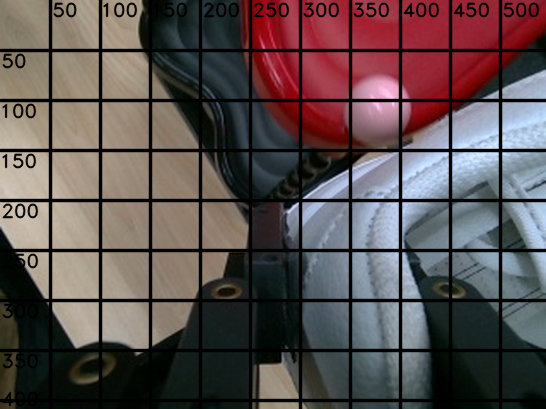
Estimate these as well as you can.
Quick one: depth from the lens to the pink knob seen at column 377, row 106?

The pink knob seen at column 377, row 106 sits about 165 millimeters away.

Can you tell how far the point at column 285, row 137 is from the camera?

Depth: 407 millimeters.

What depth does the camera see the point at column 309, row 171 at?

It's roughly 273 millimeters from the lens.

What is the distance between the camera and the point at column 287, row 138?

I'd say 406 millimeters.

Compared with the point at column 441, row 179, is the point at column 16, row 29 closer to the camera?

no

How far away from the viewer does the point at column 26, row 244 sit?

Roughly 437 millimeters from the viewpoint.

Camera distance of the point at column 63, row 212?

The camera is 451 millimeters from the point at column 63, row 212.

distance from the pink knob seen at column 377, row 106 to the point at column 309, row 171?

My estimate is 111 millimeters.

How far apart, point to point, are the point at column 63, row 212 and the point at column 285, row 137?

282 millimeters

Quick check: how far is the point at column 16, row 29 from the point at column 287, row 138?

About 383 millimeters apart.

